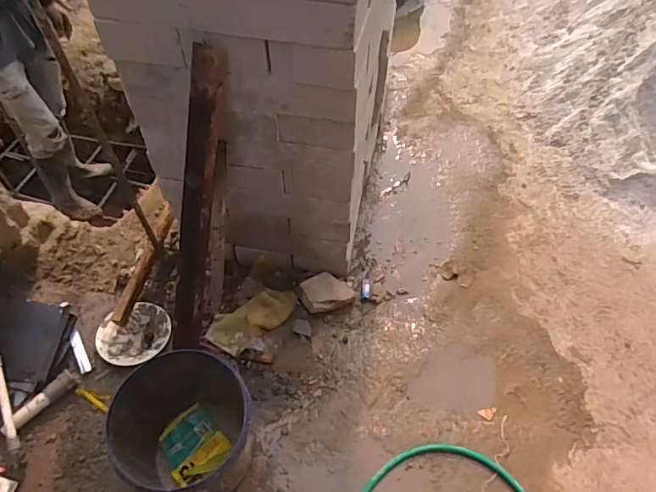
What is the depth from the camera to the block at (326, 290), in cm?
171.1
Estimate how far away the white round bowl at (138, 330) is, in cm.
162.9
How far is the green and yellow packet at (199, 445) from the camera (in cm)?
139.4
